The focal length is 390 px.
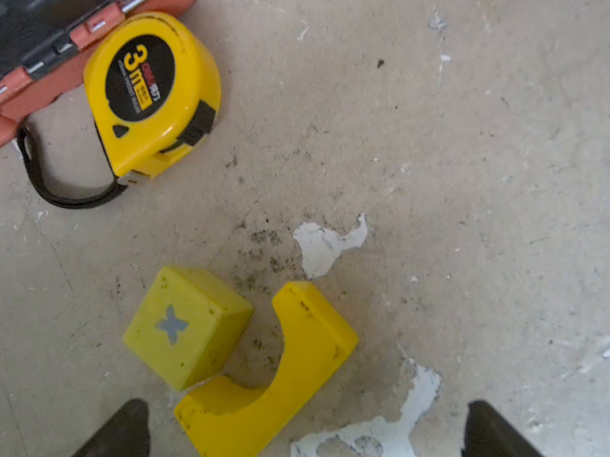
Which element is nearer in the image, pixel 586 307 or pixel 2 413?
pixel 586 307

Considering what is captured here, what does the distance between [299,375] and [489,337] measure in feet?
0.221

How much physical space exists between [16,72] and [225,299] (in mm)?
130

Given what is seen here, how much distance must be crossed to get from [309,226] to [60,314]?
0.407 ft

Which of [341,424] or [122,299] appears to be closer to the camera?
[341,424]

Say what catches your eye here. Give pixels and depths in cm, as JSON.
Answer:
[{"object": "yellow cube", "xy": [184, 329], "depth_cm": 13.3}]

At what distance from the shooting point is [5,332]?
0.189 m

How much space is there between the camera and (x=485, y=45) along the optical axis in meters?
0.148

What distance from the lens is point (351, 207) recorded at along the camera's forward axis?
154 millimetres

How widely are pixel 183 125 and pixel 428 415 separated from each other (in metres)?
0.135

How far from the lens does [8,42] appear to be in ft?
0.501

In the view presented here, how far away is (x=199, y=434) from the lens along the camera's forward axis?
12.9 centimetres

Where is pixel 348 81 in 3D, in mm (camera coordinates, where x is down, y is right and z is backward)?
(-58, 18, -160)

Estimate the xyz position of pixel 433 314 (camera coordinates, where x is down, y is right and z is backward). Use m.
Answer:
(0.029, 0.046, -0.142)

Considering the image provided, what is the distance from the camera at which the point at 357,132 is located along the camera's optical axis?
0.157m

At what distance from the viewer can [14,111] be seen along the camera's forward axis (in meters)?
0.186

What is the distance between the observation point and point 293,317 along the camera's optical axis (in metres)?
0.125

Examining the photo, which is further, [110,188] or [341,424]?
[110,188]
